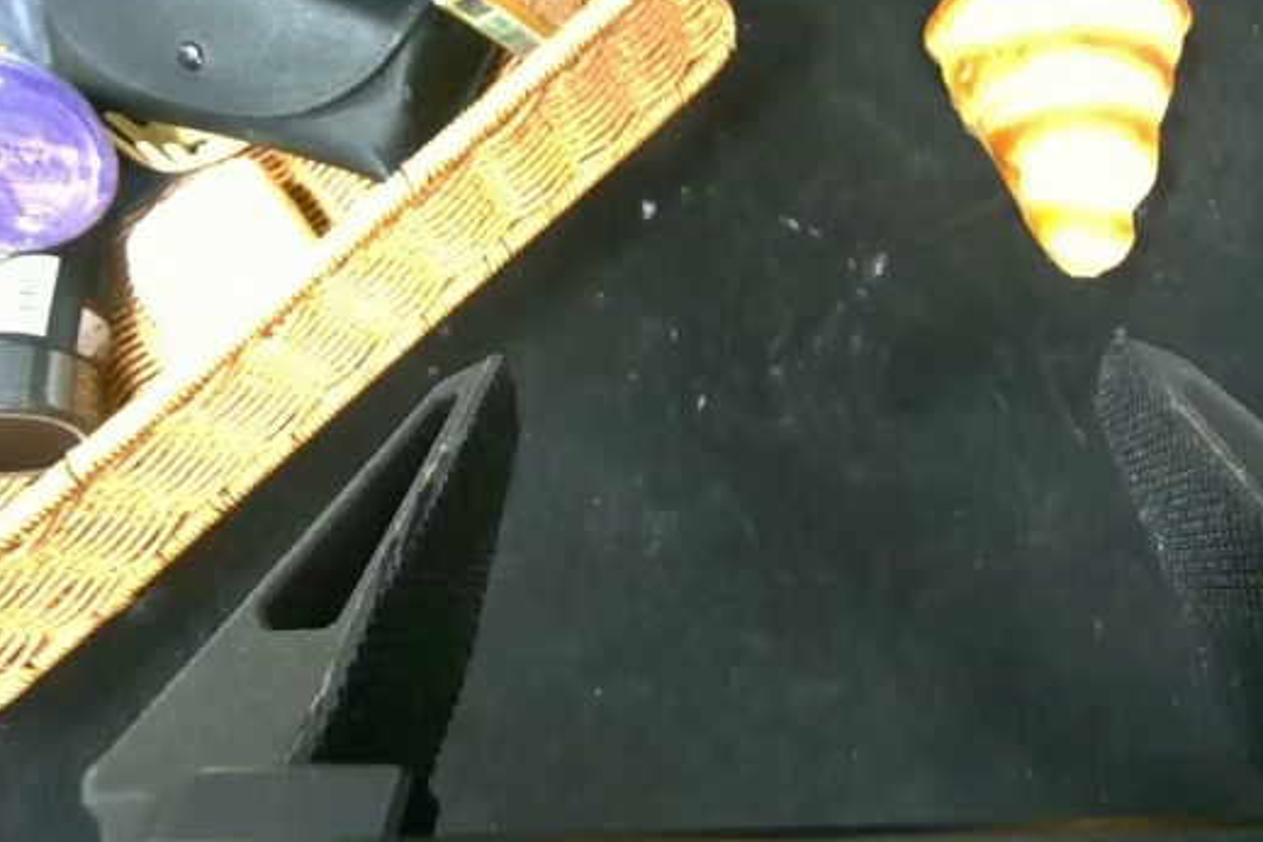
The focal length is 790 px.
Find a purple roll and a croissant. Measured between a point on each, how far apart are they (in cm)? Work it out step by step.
Purple roll: at (47, 156), depth: about 27.0 cm
Croissant: at (1054, 37), depth: about 25.0 cm
Gap across the image: about 34.3 cm
Depth gap = 27.0 - 25.0 = 2.0 cm
Straight-line distance = sqrt(gap across the image^2 + depth gap^2) = sqrt(34.3^2 + 2.0^2) = 34.4 cm
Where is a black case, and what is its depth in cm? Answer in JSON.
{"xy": [339, 71], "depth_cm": 26.9}
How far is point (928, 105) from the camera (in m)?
0.297
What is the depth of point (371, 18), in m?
0.267
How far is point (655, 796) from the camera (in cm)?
24.8
